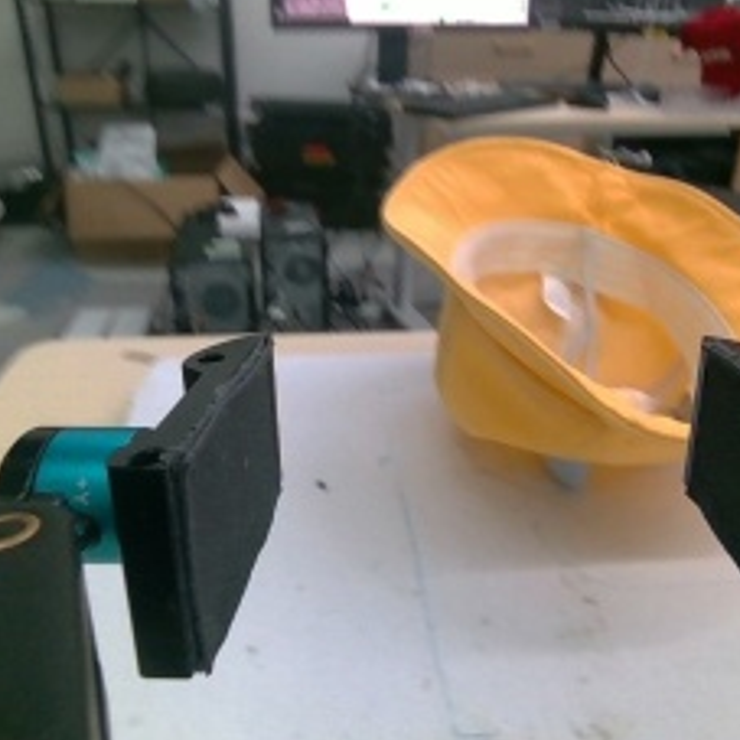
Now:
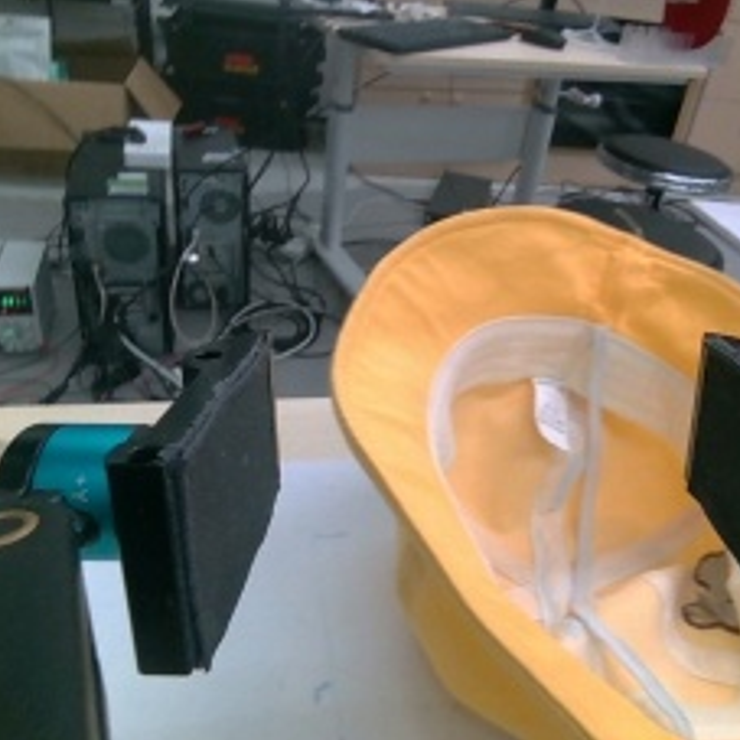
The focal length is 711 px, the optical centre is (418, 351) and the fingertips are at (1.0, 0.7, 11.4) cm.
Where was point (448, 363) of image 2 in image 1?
[469, 240]
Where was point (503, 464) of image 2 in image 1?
[522, 335]
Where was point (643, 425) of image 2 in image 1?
[629, 303]
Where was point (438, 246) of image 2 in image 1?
[457, 159]
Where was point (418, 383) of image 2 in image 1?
[447, 248]
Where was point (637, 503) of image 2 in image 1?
[630, 365]
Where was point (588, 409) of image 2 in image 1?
[585, 294]
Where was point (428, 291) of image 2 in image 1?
[452, 188]
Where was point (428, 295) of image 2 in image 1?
[453, 190]
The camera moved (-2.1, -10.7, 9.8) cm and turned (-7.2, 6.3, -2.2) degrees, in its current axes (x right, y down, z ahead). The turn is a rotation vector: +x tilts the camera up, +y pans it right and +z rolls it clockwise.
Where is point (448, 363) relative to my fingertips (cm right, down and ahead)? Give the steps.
Same point in image 1: (469, 240)
Lens distortion: small
With the camera's turn undone = (469, 240) rotated by (7.2, -6.3, 2.2) degrees = (397, 147)
Disparity in y = 147 − 363 = -216 px
Pixels from centre = 147 − 351 = -204 px
Depth = (focal length × move down − pixels from centre × move ahead) ÷ disparity = (711 × (-10.7) − (-204) × 9.8) ÷ (-216) = (-7607.7 − (-1999.2)) ÷ (-216) = -5608.5 ÷ (-216) = 26.0 cm
Right of the camera = (x − centre x) × depth ÷ focal length = (448 − 418) × 26.0 ÷ 711 = 1.1 cm
Down from the camera = (y − centre y) × depth ÷ focal length = (363 − 351) × 26.0 ÷ 711 = 0.4 cm
Offset = (right, down, depth) − fingertips = (1.1, 0.4, 26.0) − (1.0, 0.7, 11.4) = (0.1, -0.3, 14.6) cm
Is that point where the fingertips would close? no
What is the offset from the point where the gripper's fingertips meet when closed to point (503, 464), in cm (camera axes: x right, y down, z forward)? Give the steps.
Same point in image 1: (522, 335)
Lens distortion: small
With the camera's turn undone = (522, 335) rotated by (7.2, -6.3, 2.2) degrees = (446, 248)
Disparity in y = 248 − 464 = -216 px
Pixels from centre = 248 − 351 = -103 px
Depth = (focal length × move down − pixels from centre × move ahead) ÷ disparity = (711 × (-10.7) − (-103) × 9.8) ÷ (-216) = (-7607.7 − (-1009.4)) ÷ (-216) = -6598.3 ÷ (-216) = 30.5 cm
Right of the camera = (x − centre x) × depth ÷ focal length = (503 − 418) × 30.5 ÷ 711 = 3.6 cm
Down from the camera = (y − centre y) × depth ÷ focal length = (464 − 351) × 30.5 ÷ 711 = 4.8 cm
Offset = (right, down, depth) − fingertips = (3.6, 4.8, 30.5) − (1.0, 0.7, 11.4) = (2.6, 4.1, 19.1) cm
Is that point where the fingertips would close? no
